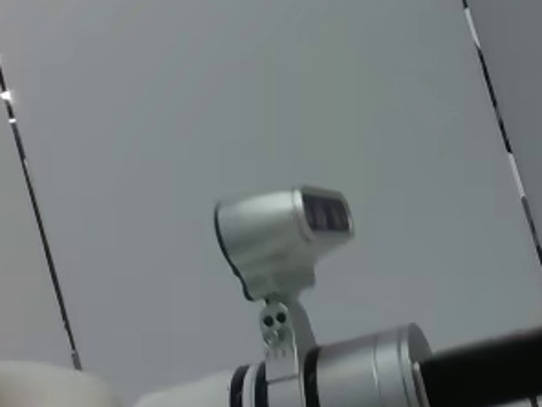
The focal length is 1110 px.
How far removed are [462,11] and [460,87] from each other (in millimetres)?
69

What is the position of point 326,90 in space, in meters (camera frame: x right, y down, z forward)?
(0.047, -0.096, 0.945)

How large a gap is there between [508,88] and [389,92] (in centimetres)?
10.5

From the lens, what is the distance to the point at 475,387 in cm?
45.6

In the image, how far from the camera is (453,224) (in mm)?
957

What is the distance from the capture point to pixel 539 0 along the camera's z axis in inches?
34.54

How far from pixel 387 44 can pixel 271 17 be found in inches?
4.14

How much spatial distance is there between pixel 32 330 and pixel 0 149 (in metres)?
0.142

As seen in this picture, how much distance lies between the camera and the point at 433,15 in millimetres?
975

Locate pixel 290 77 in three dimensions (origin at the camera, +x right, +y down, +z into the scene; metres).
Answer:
(0.016, -0.107, 0.939)

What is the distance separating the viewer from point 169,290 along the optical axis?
900mm

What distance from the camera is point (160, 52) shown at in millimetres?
918

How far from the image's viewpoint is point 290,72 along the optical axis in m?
0.940

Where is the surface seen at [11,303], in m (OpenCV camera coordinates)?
(-0.196, 0.075, 0.875)

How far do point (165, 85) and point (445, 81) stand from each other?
247 mm

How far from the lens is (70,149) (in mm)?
895

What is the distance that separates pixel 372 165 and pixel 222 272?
0.157 meters

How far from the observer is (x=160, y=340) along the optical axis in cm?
89.5
